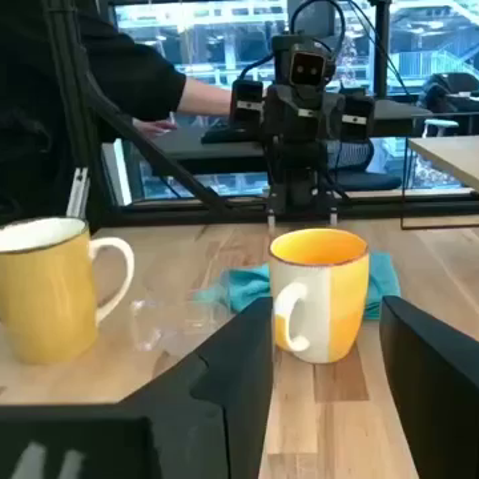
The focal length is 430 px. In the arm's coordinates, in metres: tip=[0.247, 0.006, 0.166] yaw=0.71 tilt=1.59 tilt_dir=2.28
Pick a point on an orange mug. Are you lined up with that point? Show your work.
Orange mug: at (322, 293)
Where the gripper would land if lowered vertically: below the picture
Gap right in the picture ≈ 0.011 m
Gap up in the picture ≈ 0.214 m
Picture right, in the arm's axes = (cos(yaw), sin(yaw)) = (cos(0.71), sin(0.71)) = (0.758, 0.652)
Picture up, in the arm's axes = (-sin(yaw), cos(yaw)) = (-0.652, 0.758)
Move = gap right × picture right + gap up × picture up = 0.011 × (0.758, 0.652) + 0.214 × (-0.652, 0.758) = (-0.131, 0.169) m
New position = tip + move = (0.247, 0.006) + (-0.131, 0.169) = (0.116, 0.175) m
Length of the move = √((-0.131)² + 0.169²) = 0.214 m
Lined up (within 0.02 m)? 0.214 ≥ 0.02, so no
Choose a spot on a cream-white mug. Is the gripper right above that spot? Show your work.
Cream-white mug: at (45, 285)
Where the gripper would land if lowered vertically: below the picture
Gap right in the picture ≈ -0.229 m
Gap up in the picture ≈ 0.246 m
Picture right, in the arm's axes = (cos(yaw), sin(yaw)) = (cos(0.71), sin(0.71)) = (0.758, 0.652)
Picture up, in the arm's axes = (-sin(yaw), cos(yaw)) = (-0.652, 0.758)
Move = gap right × picture right + gap up × picture up = -0.229 × (0.758, 0.652) + 0.246 × (-0.652, 0.758) = (-0.334, 0.037) m
New position = tip + move = (0.247, 0.006) + (-0.334, 0.037) = (-0.087, 0.043) m
Length of the move = √((-0.334)² + 0.037²) = 0.336 m
Lined up (within 0.02 m)? 0.336 ≥ 0.02, so no
